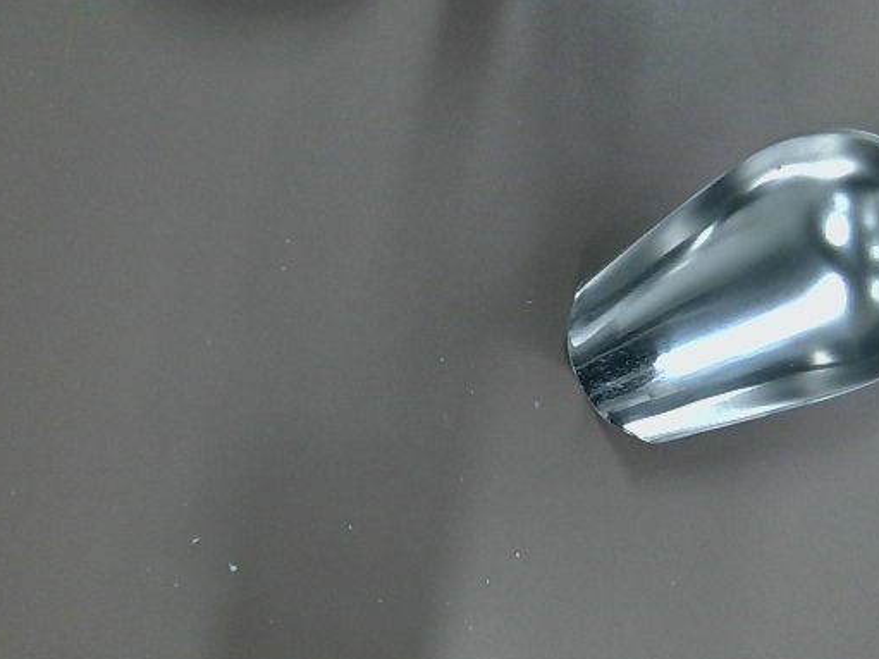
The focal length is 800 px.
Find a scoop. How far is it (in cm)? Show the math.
Pixel: (804, 276)
Edges: (784, 142), (854, 387)
Apparent span = √((854 - 784)² + (387 - 142)²) = 255 px
Real span ≈ 9.6 cm
Distance from the camera = focal length · real span / apparent span = 800 · 9.6 / 255 = 30.1 cm
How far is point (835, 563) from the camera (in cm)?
32.6
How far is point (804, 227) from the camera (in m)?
0.303
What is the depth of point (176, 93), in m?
0.340
